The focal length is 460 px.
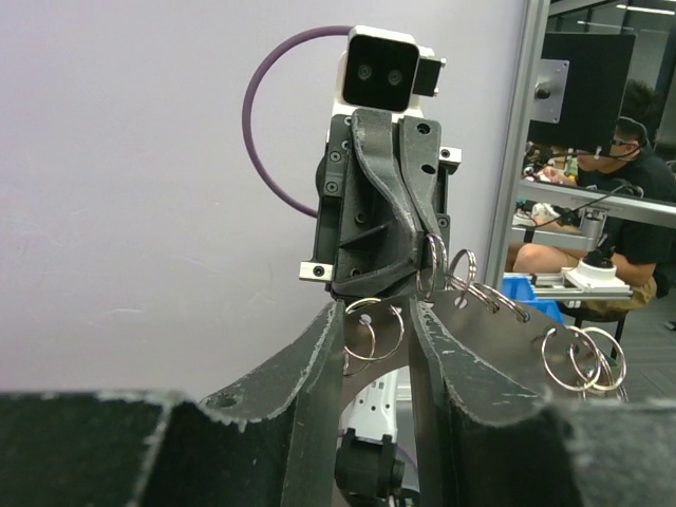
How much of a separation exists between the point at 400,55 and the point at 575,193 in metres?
0.72

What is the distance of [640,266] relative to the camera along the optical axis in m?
1.32

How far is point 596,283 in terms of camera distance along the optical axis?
131.5cm

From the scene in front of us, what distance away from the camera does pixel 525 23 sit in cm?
68.9

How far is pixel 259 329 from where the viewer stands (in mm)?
863

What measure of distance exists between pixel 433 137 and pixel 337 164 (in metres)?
0.05

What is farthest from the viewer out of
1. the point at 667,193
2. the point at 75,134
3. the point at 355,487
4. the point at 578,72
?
the point at 667,193

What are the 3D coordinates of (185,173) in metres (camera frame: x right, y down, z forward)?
(-0.246, -0.130, 0.769)

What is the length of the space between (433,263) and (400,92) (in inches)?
5.90

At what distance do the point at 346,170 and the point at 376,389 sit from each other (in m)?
0.40

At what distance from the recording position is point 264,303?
848mm

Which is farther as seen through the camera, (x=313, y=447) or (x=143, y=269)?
(x=143, y=269)

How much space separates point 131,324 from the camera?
0.86 meters

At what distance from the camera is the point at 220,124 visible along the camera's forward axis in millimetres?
743

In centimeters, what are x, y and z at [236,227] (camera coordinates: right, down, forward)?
(-17.1, -4.4, 80.0)

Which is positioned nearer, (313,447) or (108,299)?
(313,447)

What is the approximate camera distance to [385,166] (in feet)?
0.72
